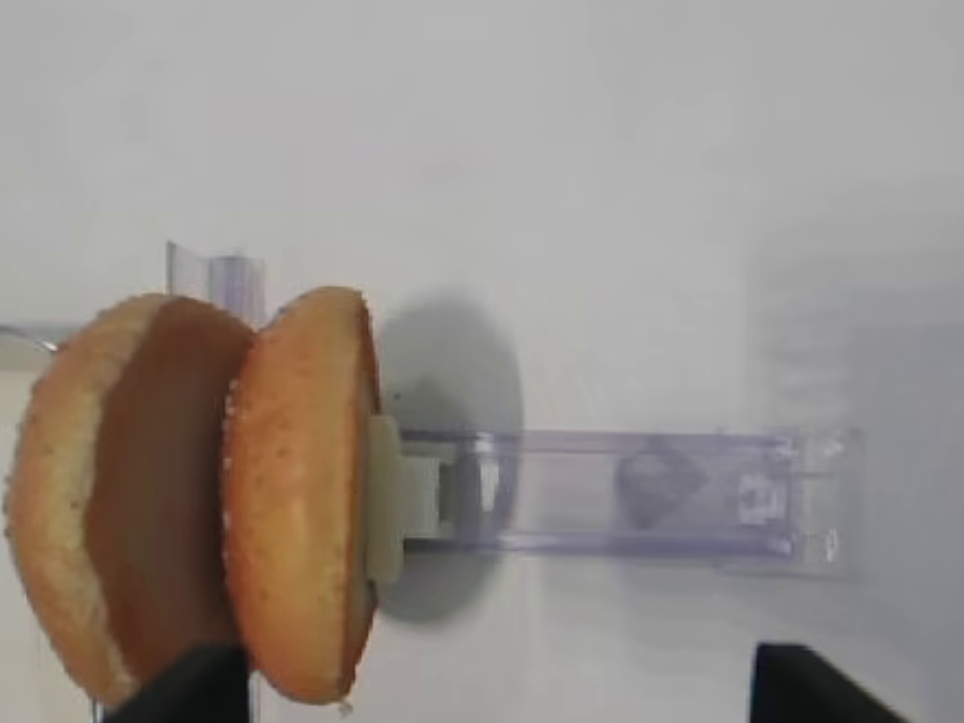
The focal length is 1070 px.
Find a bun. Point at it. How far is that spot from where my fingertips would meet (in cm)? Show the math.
Where the fingertips would meet: at (496, 714), depth ≈ 12.2 cm
Bun: at (305, 397), depth ≈ 20.9 cm
Forward = object depth - fingertip depth = 20.9 - 12.2 = 8.7 cm
Right of the fingertips ≈ -3.8 cm
Down from the fingertips ≈ -4.4 cm
Total distance = √(forward² + right² + down²) = √(8.7² + (-3.8)² + (-4.4)²) = 10.5 cm
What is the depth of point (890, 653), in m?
0.287
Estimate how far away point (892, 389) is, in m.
0.284
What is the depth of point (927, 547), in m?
0.285
